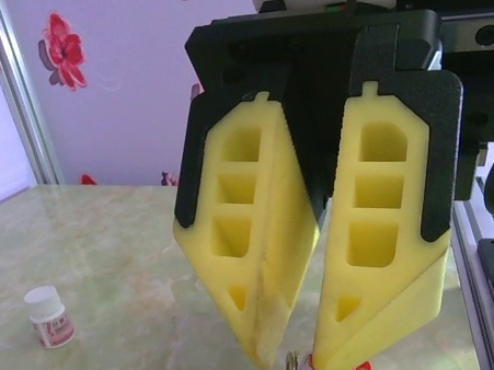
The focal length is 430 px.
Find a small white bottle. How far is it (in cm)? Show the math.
Location: (53, 325)
Edges: (36, 288), (61, 345)
Apparent span = √((61 - 36)² + (345 - 288)²) = 62 px
Real span ≈ 5.6 cm
Distance = focal length · real span / apparent span = 430 · 5.6 / 62 = 38.8 cm
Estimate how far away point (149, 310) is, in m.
0.424
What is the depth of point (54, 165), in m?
0.820
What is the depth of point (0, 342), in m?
0.396
